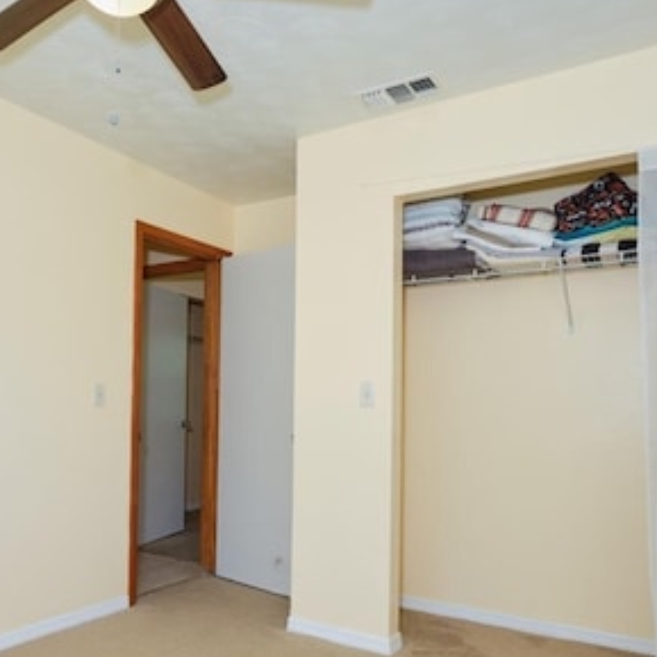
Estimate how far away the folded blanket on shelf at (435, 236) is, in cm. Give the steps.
Opposite edges: (403, 239), (459, 237)
Physical size ≈ 28.6 cm
Size in the image = √((459 - 403)² + (239 - 237)²) = 56 px
Focal length ≈ 630 px
Distance = focal length × physical size / size in the image = 630 × 28.6 / 56 = 321.8 cm
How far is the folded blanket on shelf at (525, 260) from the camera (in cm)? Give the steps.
Opposite edges: (483, 265), (561, 259)
Physical size ≈ 37.2 cm
Size in the image = √((561 - 483)² + (265 - 259)²) = 78 px
Distance = focal length × physical size / size in the image = 630 × 37.2 / 78 = 300.5 cm
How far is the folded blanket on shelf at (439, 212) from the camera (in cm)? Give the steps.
Opposite edges: (403, 217), (466, 209)
Physical size ≈ 32.1 cm
Size in the image = √((466 - 403)² + (217 - 209)²) = 64 px
Distance = focal length × physical size / size in the image = 630 × 32.1 / 64 = 316.0 cm
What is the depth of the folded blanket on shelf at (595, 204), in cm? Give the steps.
Opposite edges: (555, 230), (636, 190)
Physical size ≈ 40.4 cm
Size in the image = √((636 - 555)² + (230 - 190)²) = 90 px
Distance = focal length × physical size / size in the image = 630 × 40.4 / 90 = 282.8 cm
